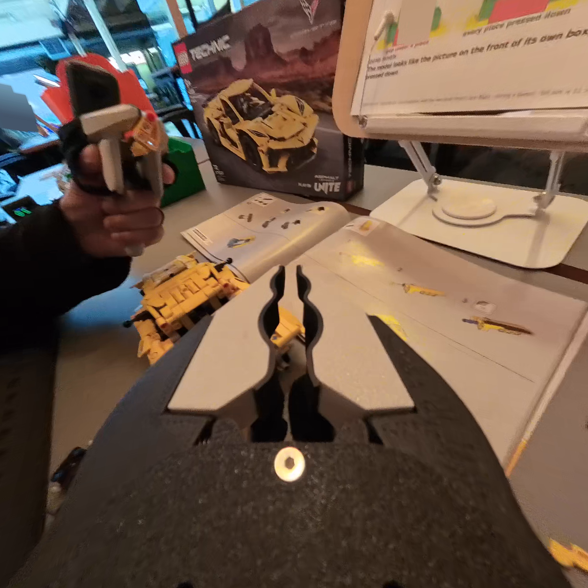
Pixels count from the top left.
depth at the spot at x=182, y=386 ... 2.7 inches
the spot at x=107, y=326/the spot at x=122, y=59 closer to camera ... The spot at x=107, y=326
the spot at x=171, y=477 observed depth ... 1.9 inches
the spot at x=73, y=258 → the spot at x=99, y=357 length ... 4.8 inches
